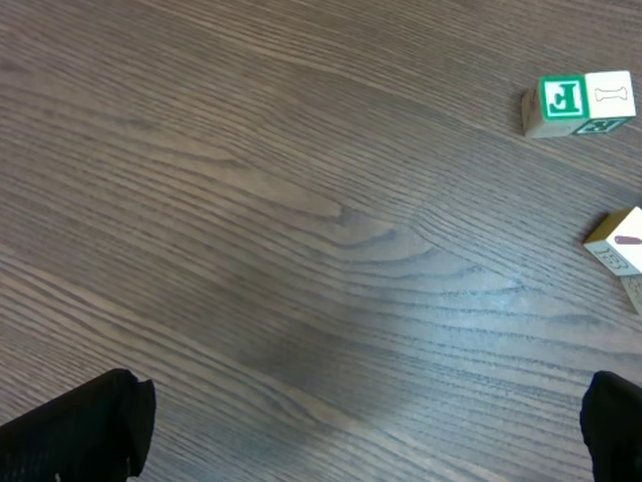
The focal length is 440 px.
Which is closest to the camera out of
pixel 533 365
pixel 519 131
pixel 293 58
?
pixel 533 365

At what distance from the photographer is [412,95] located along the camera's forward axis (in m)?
0.307

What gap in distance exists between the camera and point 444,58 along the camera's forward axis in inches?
12.14

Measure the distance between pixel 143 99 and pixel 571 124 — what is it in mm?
295

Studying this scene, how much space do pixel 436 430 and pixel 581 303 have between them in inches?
5.02

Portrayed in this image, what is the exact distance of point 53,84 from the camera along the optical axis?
0.329m

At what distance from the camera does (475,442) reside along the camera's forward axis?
0.894 ft

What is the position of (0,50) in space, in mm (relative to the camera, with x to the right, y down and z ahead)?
(-235, -140, 336)

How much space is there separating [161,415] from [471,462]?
7.97 inches

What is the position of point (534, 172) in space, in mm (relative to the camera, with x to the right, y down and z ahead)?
(148, -48, 292)

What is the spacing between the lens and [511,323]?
0.280 metres

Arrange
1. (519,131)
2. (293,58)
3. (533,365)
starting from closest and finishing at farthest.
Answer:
(533,365)
(519,131)
(293,58)

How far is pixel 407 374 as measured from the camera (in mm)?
281

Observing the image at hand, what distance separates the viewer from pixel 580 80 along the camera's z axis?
0.872 feet

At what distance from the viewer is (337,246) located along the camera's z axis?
296mm

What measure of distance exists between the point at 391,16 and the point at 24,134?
27.7 cm

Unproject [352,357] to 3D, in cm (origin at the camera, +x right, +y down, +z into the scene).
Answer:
(2.1, 7.6, 28.6)

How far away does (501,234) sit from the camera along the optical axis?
28.9 centimetres

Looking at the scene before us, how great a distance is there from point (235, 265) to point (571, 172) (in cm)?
23.9

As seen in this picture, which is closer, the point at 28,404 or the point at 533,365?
the point at 533,365

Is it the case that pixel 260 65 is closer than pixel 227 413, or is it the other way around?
pixel 227 413

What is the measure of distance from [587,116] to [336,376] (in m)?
0.229
